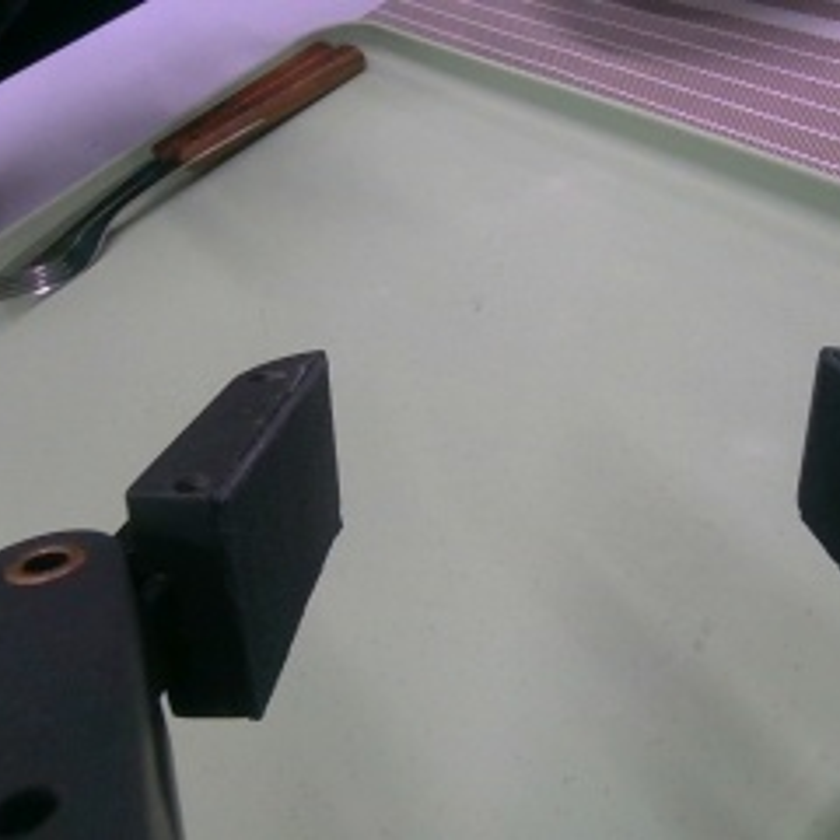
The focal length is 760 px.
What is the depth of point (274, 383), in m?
0.096
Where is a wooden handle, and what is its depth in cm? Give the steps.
Location: (323, 64)
Edges: (175, 160), (355, 45)
Apparent size = sqrt((355 - 175)^2 + (160 - 45)^2) = 214 px
Actual size ≈ 10.0 cm
Depth = focal length * actual size / apparent size = 760 * 10.0 / 214 = 35.5 cm
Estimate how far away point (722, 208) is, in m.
0.239
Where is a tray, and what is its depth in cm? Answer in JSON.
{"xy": [596, 663], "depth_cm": 16.4}
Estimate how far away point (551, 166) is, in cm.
27.6
